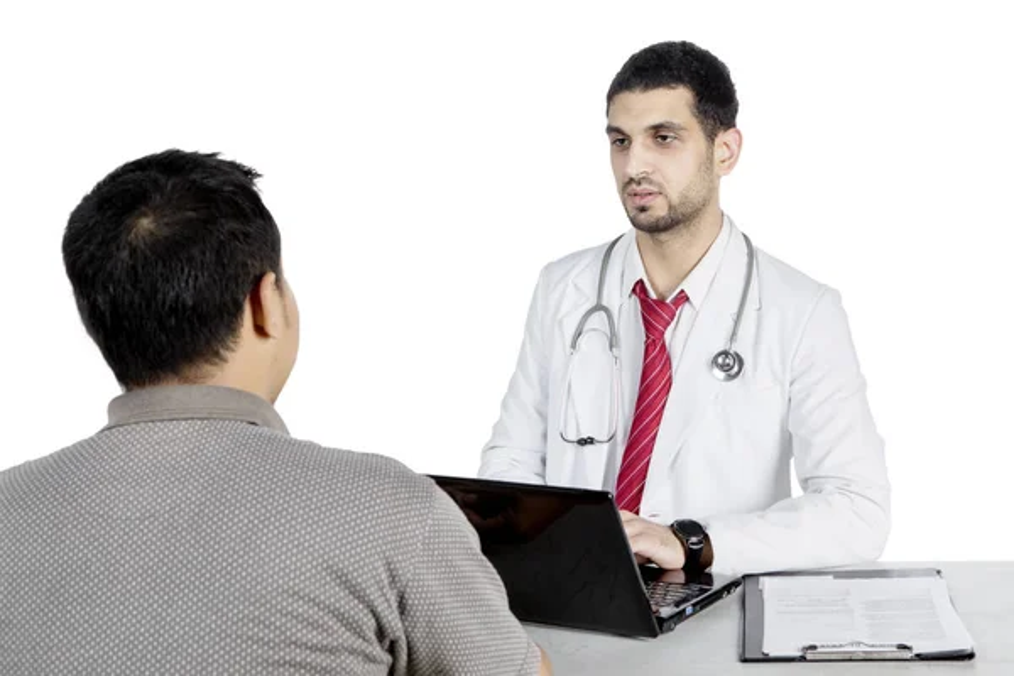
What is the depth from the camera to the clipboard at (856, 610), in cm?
179.0
